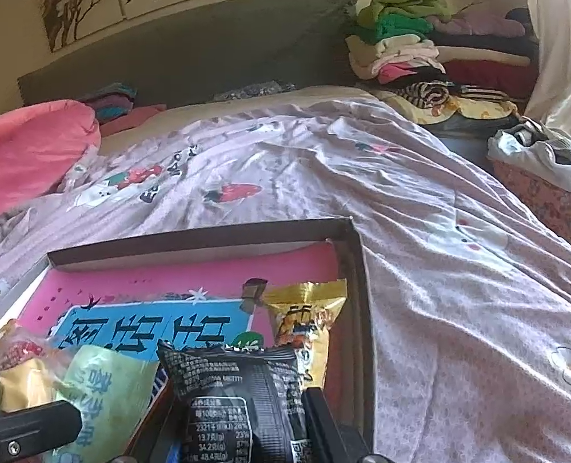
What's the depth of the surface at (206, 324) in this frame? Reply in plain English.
Roughly 21.9 cm from the viewpoint.
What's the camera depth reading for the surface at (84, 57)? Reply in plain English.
About 182.4 cm.
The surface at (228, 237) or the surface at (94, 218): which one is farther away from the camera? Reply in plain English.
The surface at (94, 218) lies farther out.
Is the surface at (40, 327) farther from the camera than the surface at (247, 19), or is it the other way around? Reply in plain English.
The surface at (247, 19), it's more distant.
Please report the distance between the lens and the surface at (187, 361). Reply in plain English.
I'd estimate 9.7 cm.
